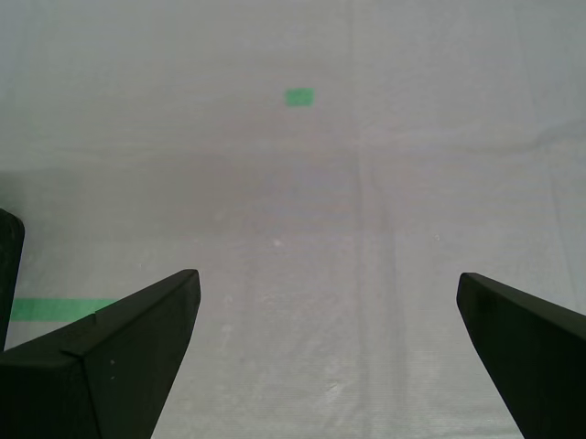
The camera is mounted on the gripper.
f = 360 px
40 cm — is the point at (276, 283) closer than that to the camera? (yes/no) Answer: yes
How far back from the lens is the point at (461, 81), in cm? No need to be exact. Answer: ~35 cm
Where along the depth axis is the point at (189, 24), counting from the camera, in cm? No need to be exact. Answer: ~39 cm
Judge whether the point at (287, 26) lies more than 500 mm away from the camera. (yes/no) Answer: no
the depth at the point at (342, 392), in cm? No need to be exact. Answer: ~27 cm
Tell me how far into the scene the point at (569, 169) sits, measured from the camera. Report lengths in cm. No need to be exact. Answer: ~31 cm
